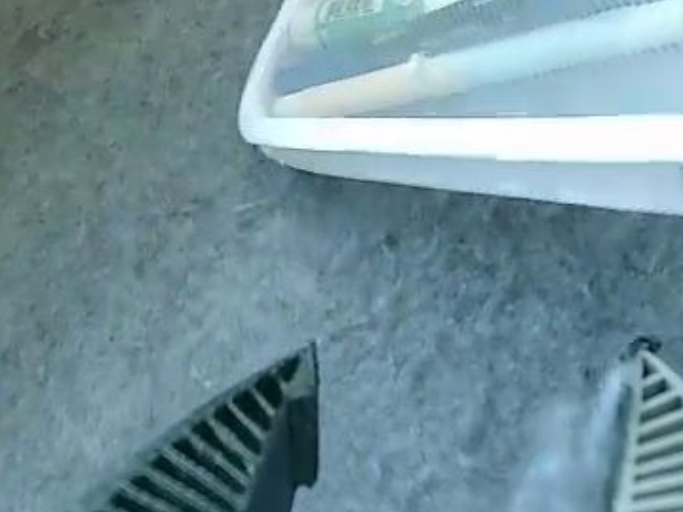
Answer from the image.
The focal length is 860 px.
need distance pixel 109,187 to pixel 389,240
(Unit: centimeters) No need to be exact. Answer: 13
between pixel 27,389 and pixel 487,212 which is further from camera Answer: pixel 27,389
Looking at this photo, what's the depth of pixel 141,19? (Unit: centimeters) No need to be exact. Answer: 39
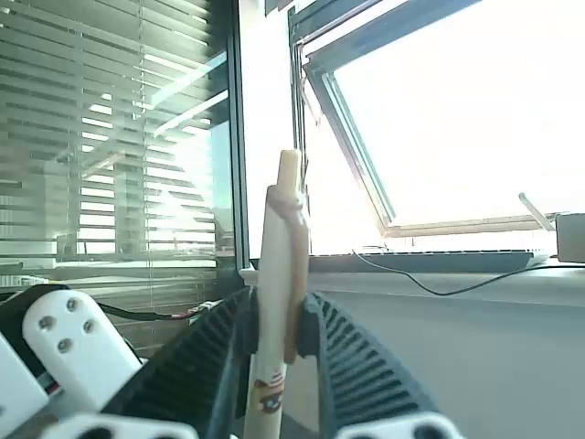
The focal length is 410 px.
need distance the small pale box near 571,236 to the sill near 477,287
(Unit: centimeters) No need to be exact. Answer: 11
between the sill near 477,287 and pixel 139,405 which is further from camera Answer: sill near 477,287
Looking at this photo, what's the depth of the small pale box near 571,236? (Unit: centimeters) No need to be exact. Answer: 43
